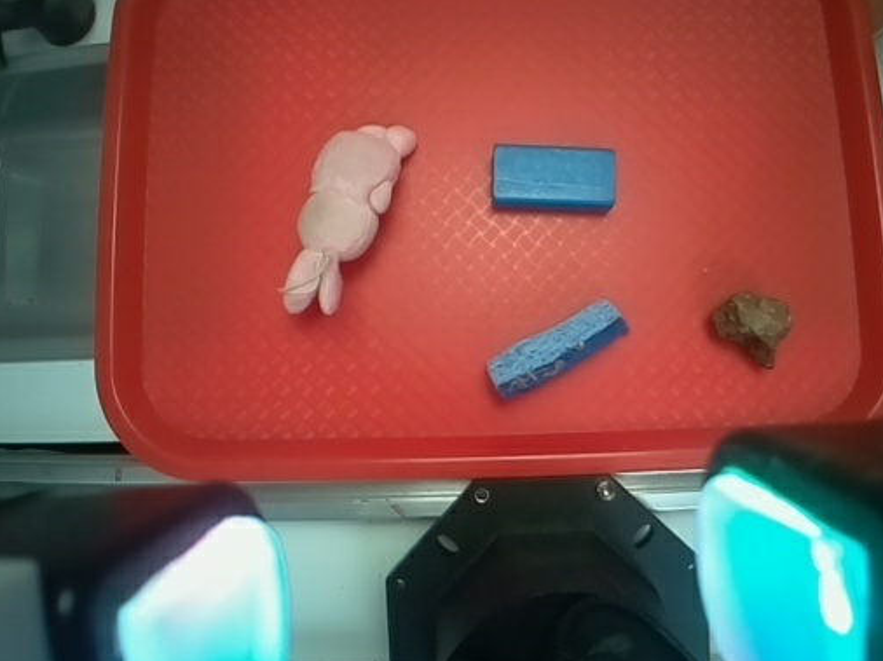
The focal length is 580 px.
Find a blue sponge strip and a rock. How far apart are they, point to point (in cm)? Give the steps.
Blue sponge strip: at (557, 346), depth ~ 28.3 cm
Rock: at (752, 327), depth ~ 28.2 cm
Offset in the image plane ~ 9.7 cm
Depth offset = 28.3 - 28.2 = 0.1 cm
Distance = sqrt(offset in the image plane**2 + depth offset**2) = sqrt(9.7**2 + 0.1**2) = 9.7 cm
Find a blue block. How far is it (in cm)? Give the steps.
Position in the image: (554, 177)
Opposite edges: (492, 176), (616, 181)
Size in pixels = sqrt((616 - 492)**2 + (181 - 176)**2) = 124 px
True size ~ 6.4 cm
Distance from the camera = focal length * true size / size in pixels = 580 * 6.4 / 124 = 29.9 cm
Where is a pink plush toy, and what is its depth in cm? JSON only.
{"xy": [344, 210], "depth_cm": 28.0}
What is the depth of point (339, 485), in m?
0.295
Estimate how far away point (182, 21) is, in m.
0.313
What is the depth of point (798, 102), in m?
0.311
